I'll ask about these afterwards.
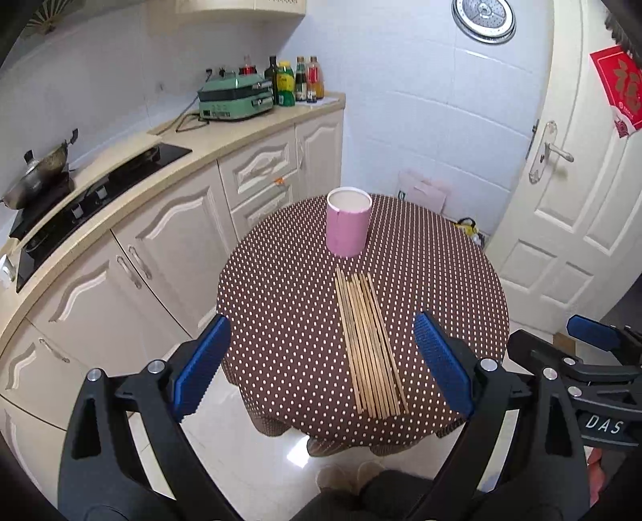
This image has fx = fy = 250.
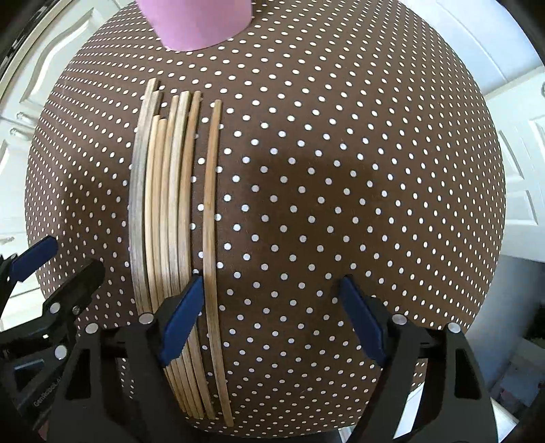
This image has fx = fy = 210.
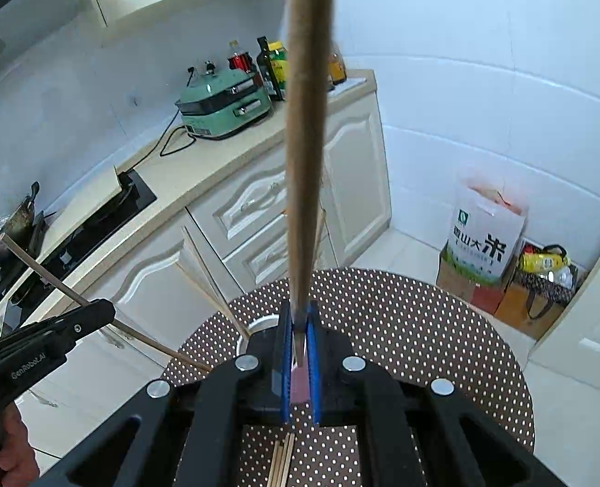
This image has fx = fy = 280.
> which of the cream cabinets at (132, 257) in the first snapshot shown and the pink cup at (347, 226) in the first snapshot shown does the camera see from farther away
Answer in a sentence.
I think the cream cabinets.
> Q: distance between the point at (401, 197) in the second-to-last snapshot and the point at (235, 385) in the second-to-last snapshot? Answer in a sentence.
My estimate is 170mm.
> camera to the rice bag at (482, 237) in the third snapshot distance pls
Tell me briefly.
Roughly 794mm.
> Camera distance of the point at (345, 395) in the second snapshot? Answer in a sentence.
It's 117mm away.
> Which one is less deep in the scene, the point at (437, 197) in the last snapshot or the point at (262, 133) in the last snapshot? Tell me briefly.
the point at (262, 133) in the last snapshot
